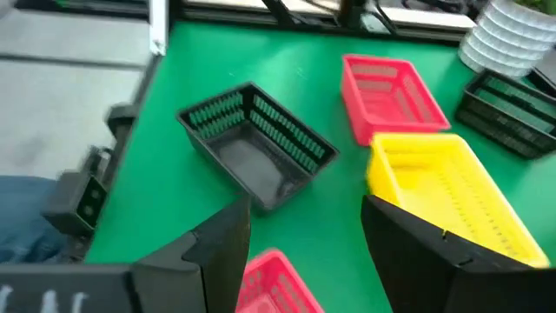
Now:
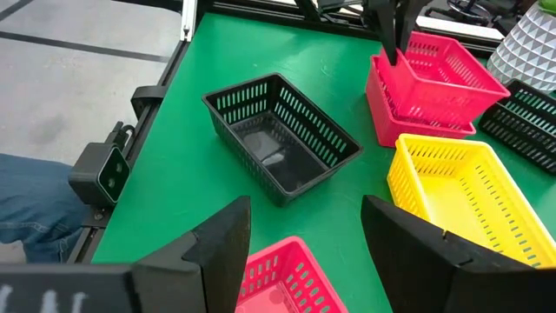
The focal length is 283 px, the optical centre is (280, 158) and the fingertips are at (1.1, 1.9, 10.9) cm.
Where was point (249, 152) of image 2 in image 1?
[225, 167]
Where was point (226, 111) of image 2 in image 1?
[201, 125]
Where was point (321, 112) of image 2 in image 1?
[296, 120]
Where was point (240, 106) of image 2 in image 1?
[215, 119]
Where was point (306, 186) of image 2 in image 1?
[286, 195]
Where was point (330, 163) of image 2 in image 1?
[311, 169]
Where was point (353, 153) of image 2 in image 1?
[331, 158]
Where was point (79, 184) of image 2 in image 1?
[54, 216]
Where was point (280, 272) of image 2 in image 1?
[264, 285]
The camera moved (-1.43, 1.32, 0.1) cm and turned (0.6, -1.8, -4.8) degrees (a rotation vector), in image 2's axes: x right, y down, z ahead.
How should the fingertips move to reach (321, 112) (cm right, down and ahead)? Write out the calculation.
Match in image 1: (296, 120)
Lens distortion: small
With the camera's turn undone = (296, 120) rotated by (-0.6, 1.8, 4.8) degrees = (308, 125)
Shift in x = 308 - 321 = -13 px
Pixels from centre = 308 - 280 = 28 px
Depth = (focal length × move right - pixels from centre × move ahead) / shift = (283 × (-1.43) - 28 × 0.1) / (-13) = (-404.69 - 2.8) / (-13) = -407.49 / (-13) = 31.3 cm
Right of the camera = (x - centre x) × depth / focal length = (321 - 280) × 31.3 / 283 = 4.5 cm
Down from the camera = (y - centre y) × depth / focal length = (112 - 158) × 31.3 / 283 = -5.1 cm
From the fingertips = (right, down, depth) - fingertips = (4.5, -5.1, 31.3) - (1.1, 1.9, 10.9) = (3.4, -7.0, 20.4) cm
Between the fingers? no
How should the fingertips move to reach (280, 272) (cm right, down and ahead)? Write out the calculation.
Match in image 1: (264, 285)
Lens distortion: small
With the camera's turn undone = (264, 285) rotated by (-0.6, 1.8, 4.8) degrees = (262, 287)
Shift in x = 262 - 280 = -18 px
Pixels from centre = 262 - 280 = -18 px
Depth = (focal length × move right - pixels from centre × move ahead) / shift = (283 × (-1.43) - (-18) × 0.1) / (-18) = (-404.69 - (-1.8)) / (-18) = -402.89 / (-18) = 22.4 cm
Right of the camera = (x - centre x) × depth / focal length = (280 - 280) × 22.4 / 283 = 0.0 cm
Down from the camera = (y - centre y) × depth / focal length = (272 - 158) × 22.4 / 283 = 9.0 cm
From the fingertips = (right, down, depth) - fingertips = (0.0, 9.0, 22.4) - (1.1, 1.9, 10.9) = (-1.1, 7.1, 11.5) cm
Between the fingers? no
